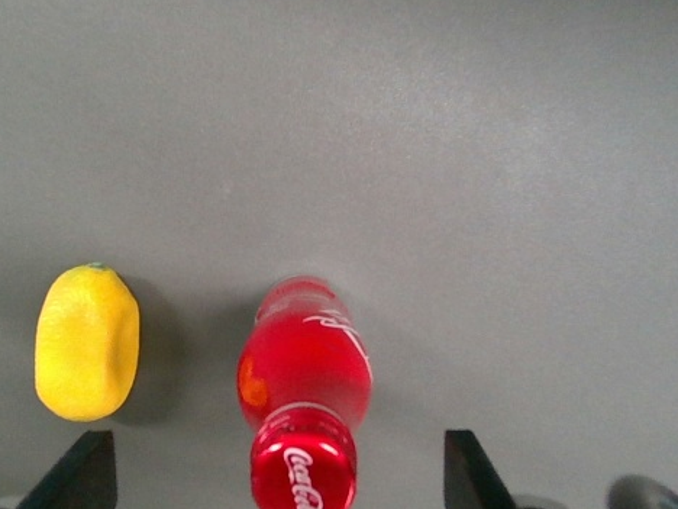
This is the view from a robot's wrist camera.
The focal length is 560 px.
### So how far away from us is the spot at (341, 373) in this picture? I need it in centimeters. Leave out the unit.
17.3

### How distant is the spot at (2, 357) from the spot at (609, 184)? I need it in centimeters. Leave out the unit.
34.8

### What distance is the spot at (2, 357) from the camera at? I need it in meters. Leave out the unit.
0.297

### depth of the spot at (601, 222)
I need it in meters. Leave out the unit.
0.316

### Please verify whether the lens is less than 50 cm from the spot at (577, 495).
Yes

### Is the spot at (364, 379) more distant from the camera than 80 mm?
Yes

